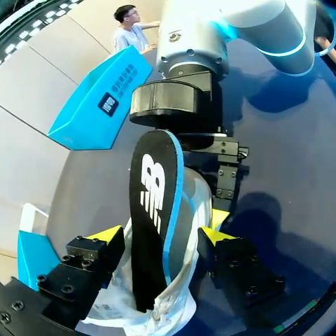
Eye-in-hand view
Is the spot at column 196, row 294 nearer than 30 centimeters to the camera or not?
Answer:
yes
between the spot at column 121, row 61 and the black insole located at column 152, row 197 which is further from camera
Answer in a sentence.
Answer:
It would be the spot at column 121, row 61.
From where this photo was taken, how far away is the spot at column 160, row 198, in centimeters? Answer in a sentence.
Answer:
It's 10.5 centimeters away.
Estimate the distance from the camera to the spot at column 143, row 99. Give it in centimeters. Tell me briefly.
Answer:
Close to 10.1 centimeters.
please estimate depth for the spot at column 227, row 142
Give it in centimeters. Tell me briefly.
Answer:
Roughly 13.4 centimeters from the viewpoint.
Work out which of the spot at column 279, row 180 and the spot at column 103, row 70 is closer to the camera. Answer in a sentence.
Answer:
The spot at column 279, row 180 is nearer.
